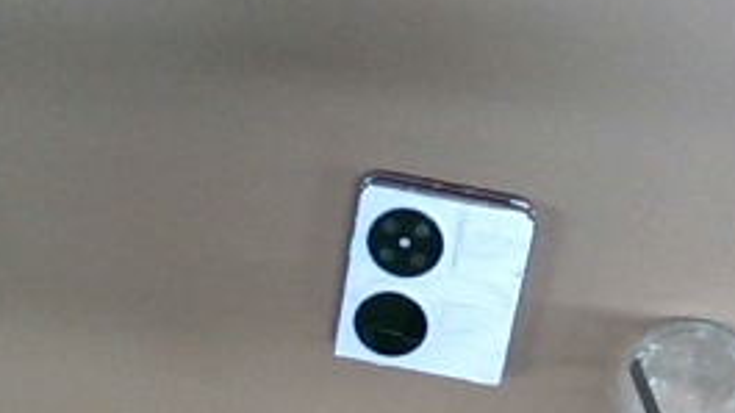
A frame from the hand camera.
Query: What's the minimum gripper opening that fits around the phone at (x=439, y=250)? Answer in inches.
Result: Maybe 2.9 inches.
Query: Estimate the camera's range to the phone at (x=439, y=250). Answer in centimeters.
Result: Its depth is about 44.3 centimeters.
